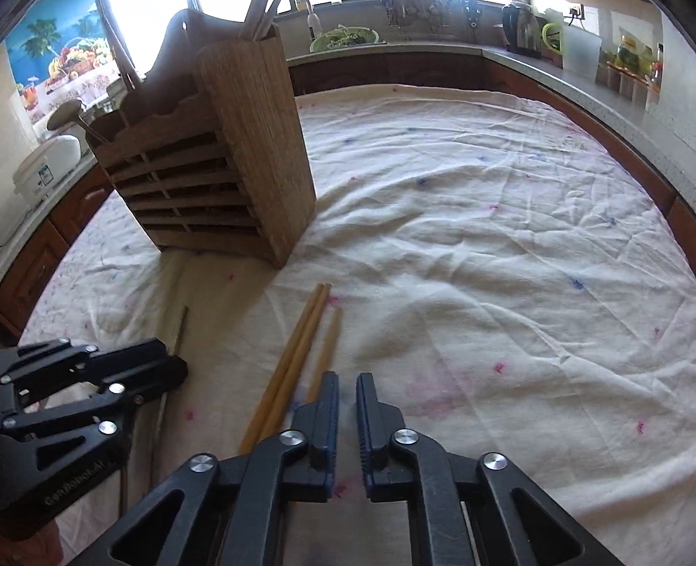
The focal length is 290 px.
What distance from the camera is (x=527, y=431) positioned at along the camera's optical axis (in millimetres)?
98

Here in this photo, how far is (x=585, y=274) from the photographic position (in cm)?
14.1

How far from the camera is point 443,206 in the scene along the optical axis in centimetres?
19.8

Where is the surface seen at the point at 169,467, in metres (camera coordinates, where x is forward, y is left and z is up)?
(0.107, 0.091, -0.092)

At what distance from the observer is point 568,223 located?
17.1cm

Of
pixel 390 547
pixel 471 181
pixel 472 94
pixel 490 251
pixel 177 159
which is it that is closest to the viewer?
pixel 390 547

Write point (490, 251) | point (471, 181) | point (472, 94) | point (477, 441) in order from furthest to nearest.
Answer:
point (472, 94), point (471, 181), point (490, 251), point (477, 441)

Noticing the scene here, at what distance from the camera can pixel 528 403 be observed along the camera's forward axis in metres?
0.105

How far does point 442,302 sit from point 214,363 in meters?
0.127

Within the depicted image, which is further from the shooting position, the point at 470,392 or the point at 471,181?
the point at 471,181

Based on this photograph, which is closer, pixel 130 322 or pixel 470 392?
pixel 470 392

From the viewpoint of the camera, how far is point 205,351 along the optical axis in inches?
5.94

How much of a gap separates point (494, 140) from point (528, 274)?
0.197 meters

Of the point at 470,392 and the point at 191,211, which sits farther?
the point at 191,211

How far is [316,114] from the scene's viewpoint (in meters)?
0.353

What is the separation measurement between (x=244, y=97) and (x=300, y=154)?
64 mm

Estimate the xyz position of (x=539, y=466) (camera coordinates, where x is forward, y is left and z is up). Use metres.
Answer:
(0.086, -0.083, -0.075)

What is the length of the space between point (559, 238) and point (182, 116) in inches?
9.35

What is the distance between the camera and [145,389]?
4.31 inches

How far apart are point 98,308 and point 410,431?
0.276 m

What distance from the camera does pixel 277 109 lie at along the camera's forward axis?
141mm

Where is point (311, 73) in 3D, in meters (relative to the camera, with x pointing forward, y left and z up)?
(0.901, 0.133, 0.801)
